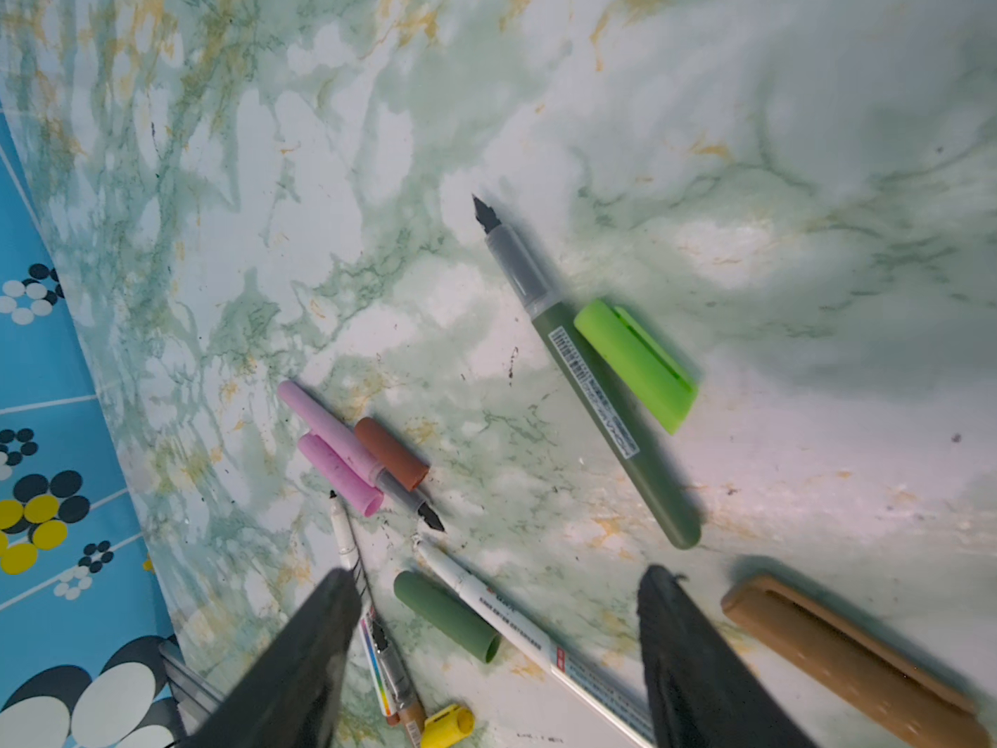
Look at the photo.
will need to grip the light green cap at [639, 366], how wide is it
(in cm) 1.4 centimeters
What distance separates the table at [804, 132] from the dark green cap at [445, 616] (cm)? 21.7 centimeters
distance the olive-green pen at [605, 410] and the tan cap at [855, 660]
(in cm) 8.3 centimeters
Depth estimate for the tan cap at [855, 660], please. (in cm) 11.9 centimeters
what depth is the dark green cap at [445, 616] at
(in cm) 21.4 centimeters
